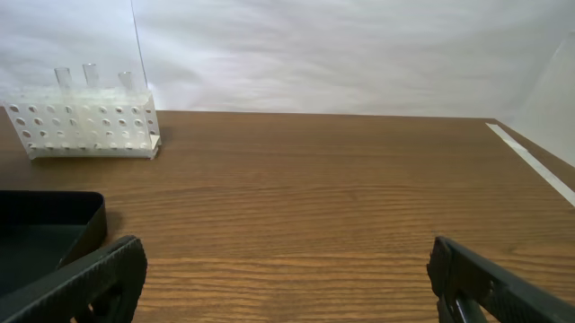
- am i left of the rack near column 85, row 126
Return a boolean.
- False
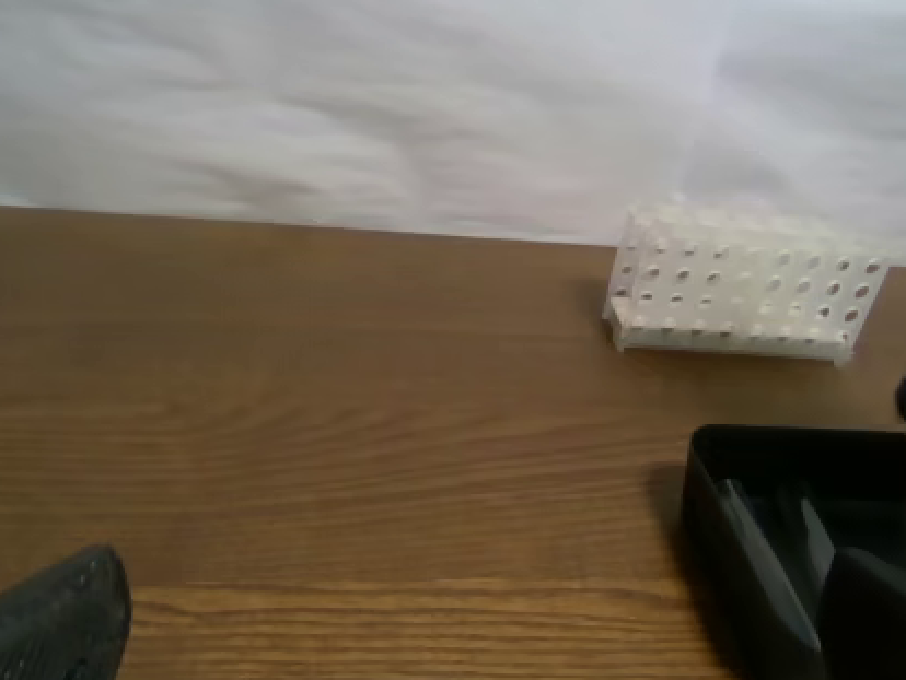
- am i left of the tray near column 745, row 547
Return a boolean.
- True
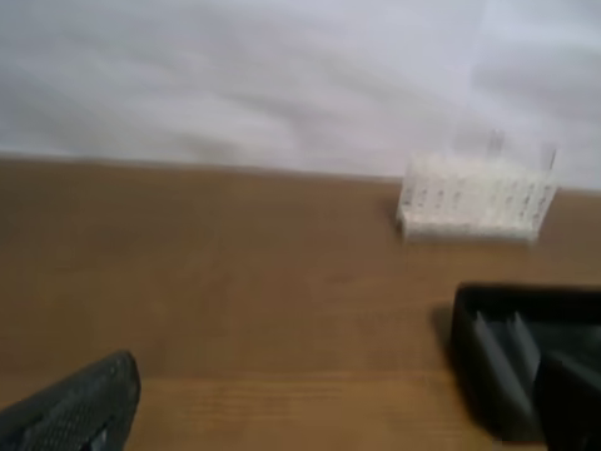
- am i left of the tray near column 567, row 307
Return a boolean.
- True
